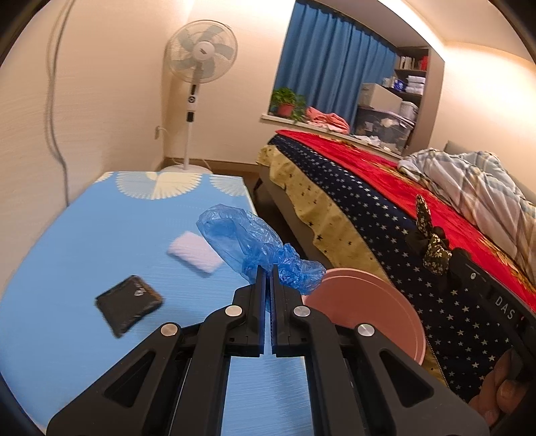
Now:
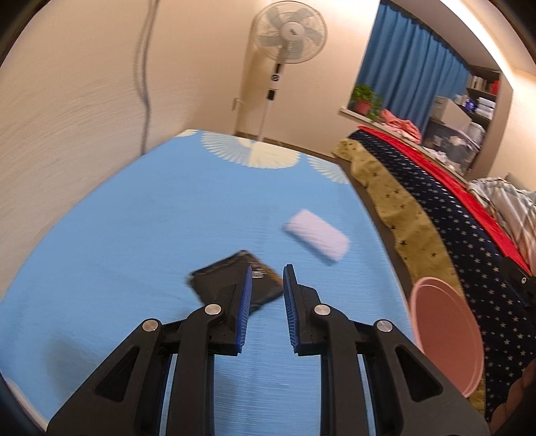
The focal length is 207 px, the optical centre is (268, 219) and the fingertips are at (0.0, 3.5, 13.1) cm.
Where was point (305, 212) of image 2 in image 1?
[187, 233]
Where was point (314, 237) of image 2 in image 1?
[191, 256]
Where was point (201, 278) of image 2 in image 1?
[103, 300]
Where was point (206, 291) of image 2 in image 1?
[106, 310]
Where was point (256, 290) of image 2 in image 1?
[137, 305]
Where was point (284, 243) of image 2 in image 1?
[168, 264]
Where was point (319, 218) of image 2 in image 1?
[198, 237]
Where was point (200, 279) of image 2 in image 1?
[103, 301]
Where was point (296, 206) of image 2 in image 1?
[184, 228]
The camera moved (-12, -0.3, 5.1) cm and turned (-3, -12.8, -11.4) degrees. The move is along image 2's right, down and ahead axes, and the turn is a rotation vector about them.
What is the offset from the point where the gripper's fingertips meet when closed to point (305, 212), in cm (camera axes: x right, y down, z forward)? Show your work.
Match in image 1: (187, 233)
Lens distortion: too large to triangulate
Depth: about 31.4 cm
Right of the camera = (x - centre x) * depth / focal length = (305 - 268) * 31.4 / 207 = 5.6 cm
Down from the camera = (y - centre y) * depth / focal length = (212 - 219) * 31.4 / 207 = -1.1 cm
From the fingertips = (right, down, depth) - fingertips = (5.6, -1.1, 31.4) - (0.0, 3.5, 13.1) = (5.6, -4.6, 18.3) cm
If I closed now, would that point be between the fingertips? no
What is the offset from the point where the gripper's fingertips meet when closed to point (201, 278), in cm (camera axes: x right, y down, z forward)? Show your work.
Match in image 1: (103, 300)
Lens distortion: too large to triangulate
Depth: about 19.2 cm
Right of the camera: about -6.7 cm
Down from the camera: about 5.9 cm
From the fingertips = (right, down, depth) - fingertips = (-6.7, 5.9, 19.2) - (0.0, 3.5, 13.1) = (-6.7, 2.4, 6.1) cm
If I closed now, would that point be between the fingertips? no
